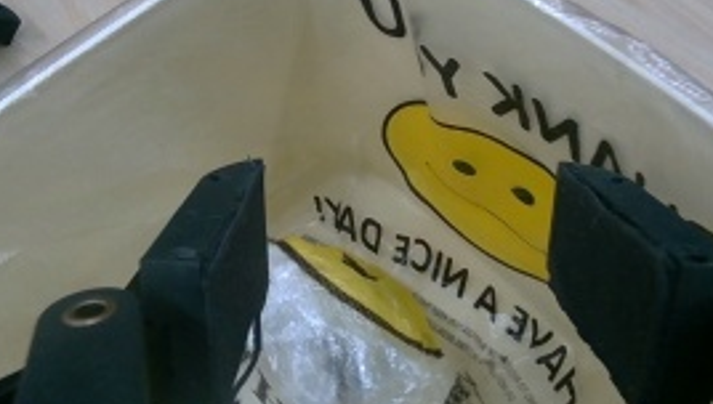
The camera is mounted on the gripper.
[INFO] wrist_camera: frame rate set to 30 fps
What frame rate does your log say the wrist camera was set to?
The log says it was set to 30 fps.
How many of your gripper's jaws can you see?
Two jaws.
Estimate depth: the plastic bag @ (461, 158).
19.0 centimetres.
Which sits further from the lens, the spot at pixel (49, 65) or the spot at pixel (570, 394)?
The spot at pixel (570, 394).
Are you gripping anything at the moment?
No, my jaws are open and I don't see anything held between them.
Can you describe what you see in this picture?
I'm looking down between two dark jaws into a pale container lined with plastic printed with black lettering and a yellow smiley face, with crinkled, shiny plastic at the bottom.
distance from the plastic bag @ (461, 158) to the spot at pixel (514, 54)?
5.3 centimetres.
